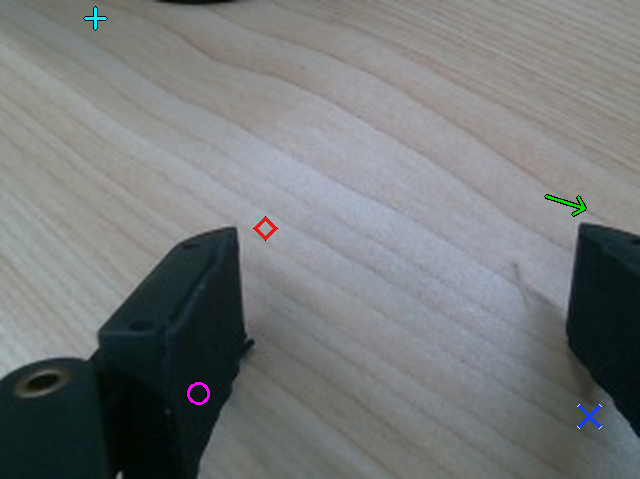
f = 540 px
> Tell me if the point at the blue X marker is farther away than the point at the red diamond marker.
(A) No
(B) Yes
A
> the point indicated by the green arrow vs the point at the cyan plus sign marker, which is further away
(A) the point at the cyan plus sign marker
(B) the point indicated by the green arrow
A
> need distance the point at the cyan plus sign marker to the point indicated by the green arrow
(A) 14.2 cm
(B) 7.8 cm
A
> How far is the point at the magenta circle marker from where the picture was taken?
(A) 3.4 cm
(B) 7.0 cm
B
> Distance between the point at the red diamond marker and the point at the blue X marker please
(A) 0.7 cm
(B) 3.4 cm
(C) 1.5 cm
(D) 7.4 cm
D
